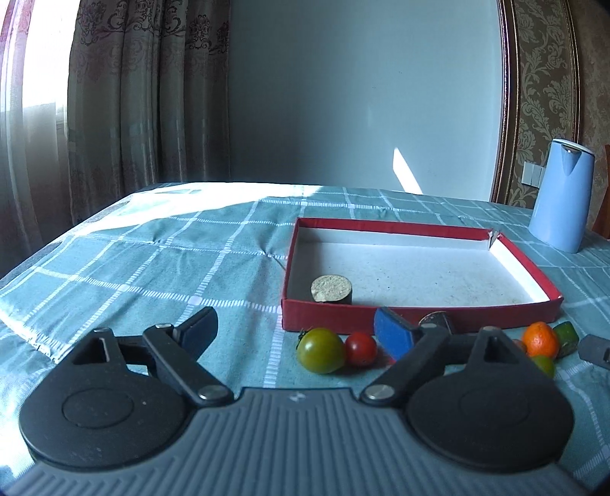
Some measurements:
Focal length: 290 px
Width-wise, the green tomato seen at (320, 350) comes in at 3.4 cm.
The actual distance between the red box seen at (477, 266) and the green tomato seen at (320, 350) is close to 28.2 cm.
